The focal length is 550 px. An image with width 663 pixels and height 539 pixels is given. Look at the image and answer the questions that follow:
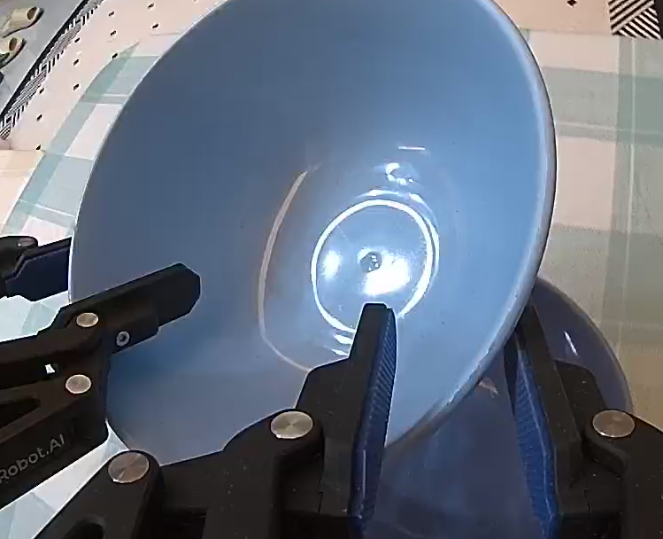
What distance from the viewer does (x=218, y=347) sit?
18.2 cm

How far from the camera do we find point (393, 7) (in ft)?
0.48

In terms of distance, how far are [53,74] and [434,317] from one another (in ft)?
5.54

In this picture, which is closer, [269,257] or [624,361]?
[269,257]

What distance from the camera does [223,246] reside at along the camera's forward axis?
19.2 cm

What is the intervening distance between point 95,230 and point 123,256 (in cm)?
1.3

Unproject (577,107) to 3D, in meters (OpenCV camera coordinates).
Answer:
(0.164, -0.107, 0.328)

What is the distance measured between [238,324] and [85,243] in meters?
0.06

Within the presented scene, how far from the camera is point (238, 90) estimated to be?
0.18 meters

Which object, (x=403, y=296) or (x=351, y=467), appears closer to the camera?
(x=351, y=467)

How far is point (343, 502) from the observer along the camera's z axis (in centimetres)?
7.1

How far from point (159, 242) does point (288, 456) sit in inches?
4.91

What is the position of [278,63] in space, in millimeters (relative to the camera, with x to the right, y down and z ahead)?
(-20, -68, 174)

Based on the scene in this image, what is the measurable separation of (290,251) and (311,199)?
0.065 ft

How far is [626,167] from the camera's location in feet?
0.98

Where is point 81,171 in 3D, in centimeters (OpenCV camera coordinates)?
(-23.9, -8.2, 47.0)

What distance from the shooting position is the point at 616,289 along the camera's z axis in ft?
0.88

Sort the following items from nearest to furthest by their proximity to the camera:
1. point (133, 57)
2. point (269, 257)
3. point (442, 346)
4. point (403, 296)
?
point (442, 346) → point (403, 296) → point (269, 257) → point (133, 57)

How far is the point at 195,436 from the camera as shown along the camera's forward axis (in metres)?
0.15

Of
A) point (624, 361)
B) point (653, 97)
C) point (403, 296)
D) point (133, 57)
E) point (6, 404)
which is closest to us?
point (6, 404)

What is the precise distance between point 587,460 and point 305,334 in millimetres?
123

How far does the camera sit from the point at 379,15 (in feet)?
0.50
